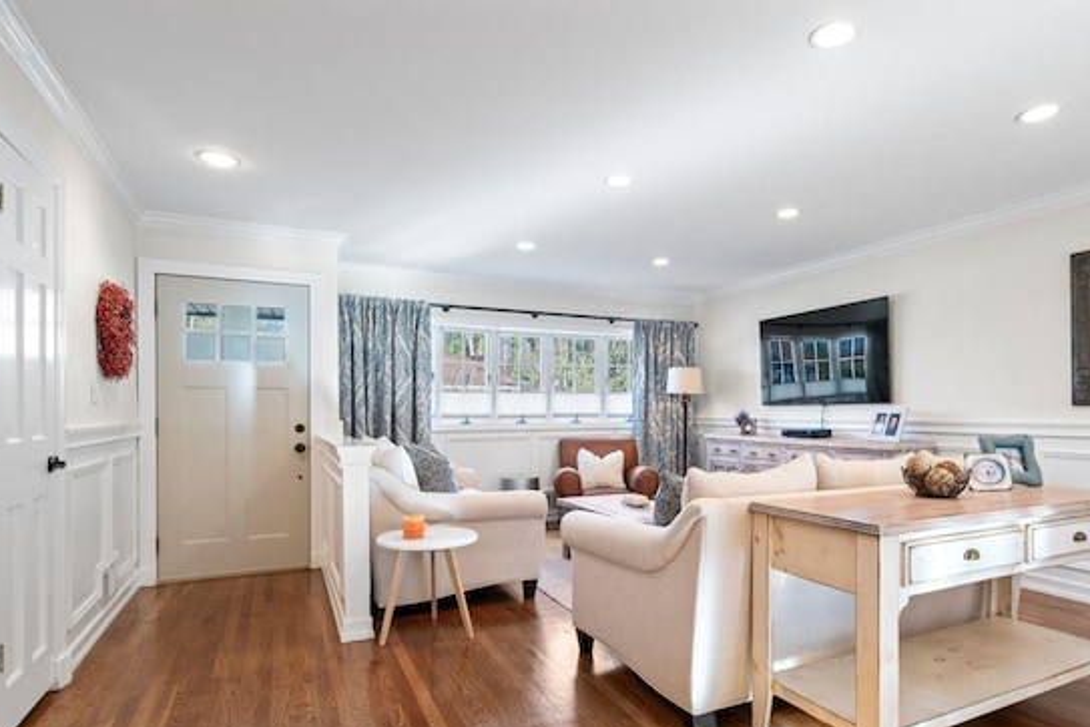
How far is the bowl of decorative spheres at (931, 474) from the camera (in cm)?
226.4
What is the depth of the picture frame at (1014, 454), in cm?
365.8
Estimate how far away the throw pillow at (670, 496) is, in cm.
258.0
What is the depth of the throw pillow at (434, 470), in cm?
385.2
